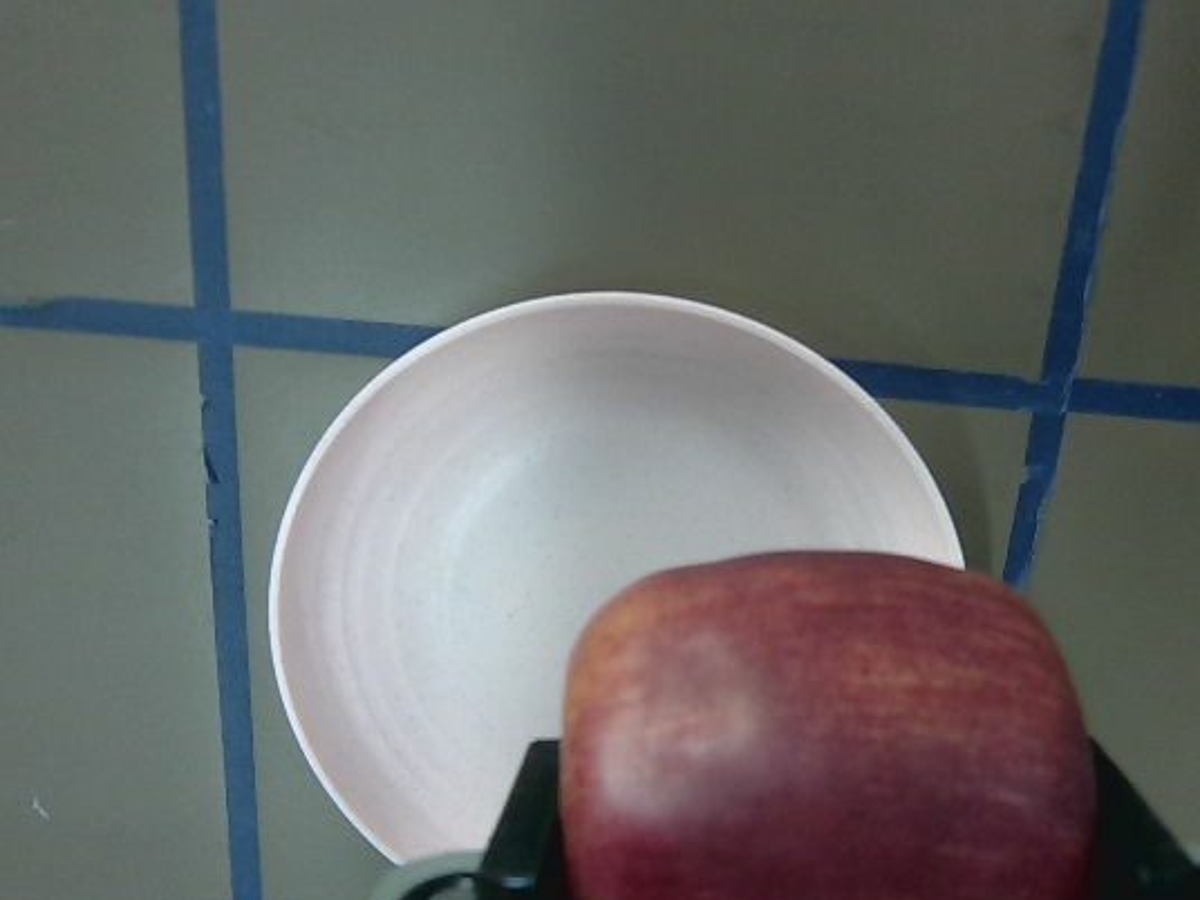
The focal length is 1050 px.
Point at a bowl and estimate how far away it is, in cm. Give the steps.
Location: (569, 446)
Endpoints: (283, 693), (836, 369)
Size in the image = √((836 − 283)² + (693 − 369)²) = 641 px
True size ≈ 18.1 cm
Distance from the camera = focal length × true size ÷ size in the image = 1050 × 18.1 ÷ 641 = 29.6 cm
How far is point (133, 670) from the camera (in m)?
0.329
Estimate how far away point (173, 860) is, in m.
0.350
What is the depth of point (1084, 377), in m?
0.302
